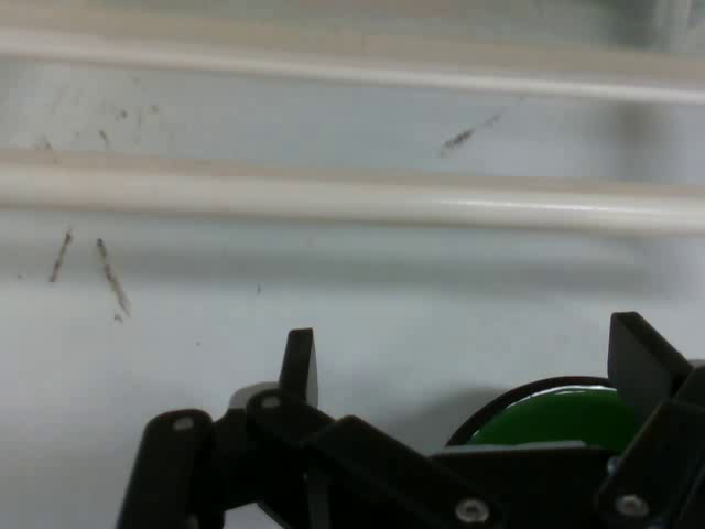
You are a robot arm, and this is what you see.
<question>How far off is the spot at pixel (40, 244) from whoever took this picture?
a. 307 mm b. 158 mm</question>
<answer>a</answer>
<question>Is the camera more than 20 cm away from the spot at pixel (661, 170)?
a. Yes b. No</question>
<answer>a</answer>
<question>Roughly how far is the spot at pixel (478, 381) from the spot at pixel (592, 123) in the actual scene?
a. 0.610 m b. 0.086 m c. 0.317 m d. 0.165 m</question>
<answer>d</answer>
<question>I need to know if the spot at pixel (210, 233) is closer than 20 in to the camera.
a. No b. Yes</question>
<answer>b</answer>
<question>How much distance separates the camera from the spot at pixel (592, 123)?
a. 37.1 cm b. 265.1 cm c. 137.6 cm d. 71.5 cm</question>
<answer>a</answer>
